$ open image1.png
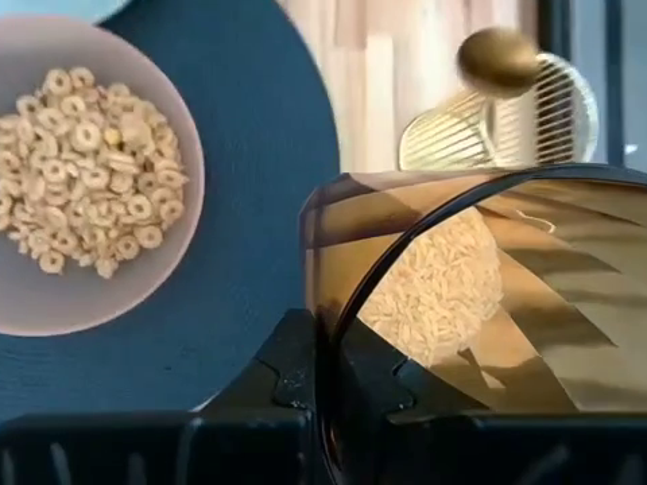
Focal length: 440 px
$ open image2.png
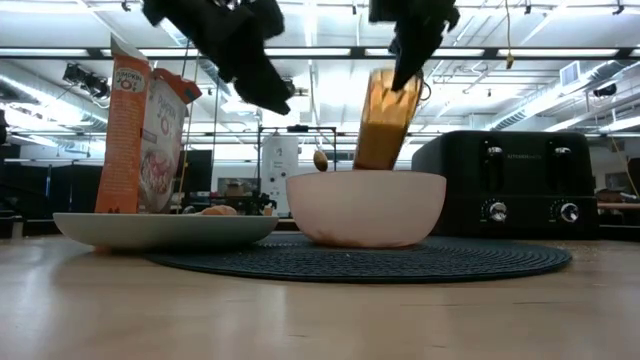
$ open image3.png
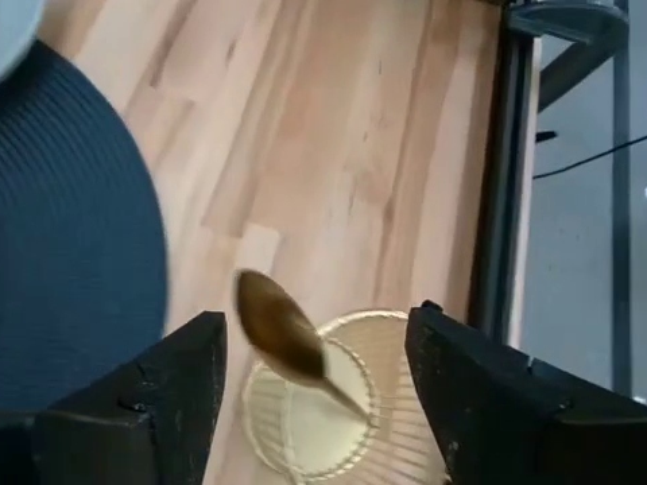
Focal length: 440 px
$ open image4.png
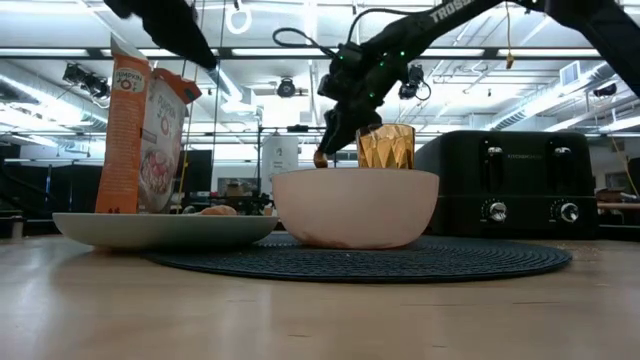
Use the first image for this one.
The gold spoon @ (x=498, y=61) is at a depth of 233 mm.
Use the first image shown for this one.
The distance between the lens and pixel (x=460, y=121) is 380 mm.
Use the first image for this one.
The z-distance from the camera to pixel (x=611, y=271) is 154 mm.
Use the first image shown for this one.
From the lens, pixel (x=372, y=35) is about 358 mm away.
